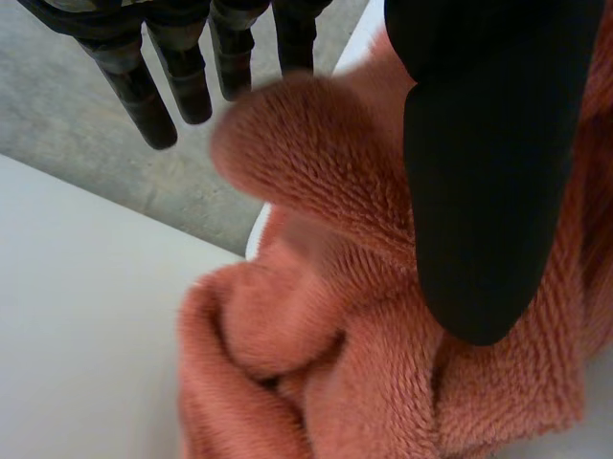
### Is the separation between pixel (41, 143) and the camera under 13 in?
Nope.

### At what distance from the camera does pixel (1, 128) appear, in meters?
Depth: 0.421 m.

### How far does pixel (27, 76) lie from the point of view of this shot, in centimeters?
Roughly 41.5 cm.

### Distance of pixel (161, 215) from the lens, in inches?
Close to 19.4 in.

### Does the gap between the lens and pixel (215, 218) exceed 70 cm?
Nope.

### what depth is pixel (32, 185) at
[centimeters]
38.4 cm from the camera.

